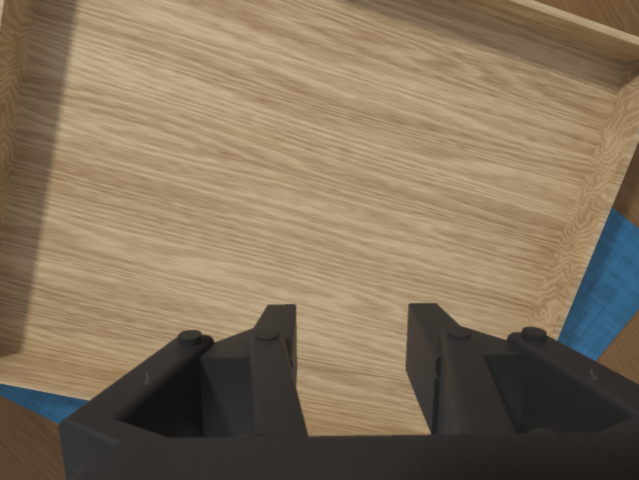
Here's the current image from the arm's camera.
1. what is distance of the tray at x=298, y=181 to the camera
27.6 cm
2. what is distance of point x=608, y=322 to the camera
31.8 cm
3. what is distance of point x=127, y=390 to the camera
7.8 cm
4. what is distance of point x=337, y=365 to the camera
30.5 cm
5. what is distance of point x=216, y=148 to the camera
26.8 cm
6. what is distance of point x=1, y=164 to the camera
25.0 cm
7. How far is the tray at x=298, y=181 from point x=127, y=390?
20.7 cm
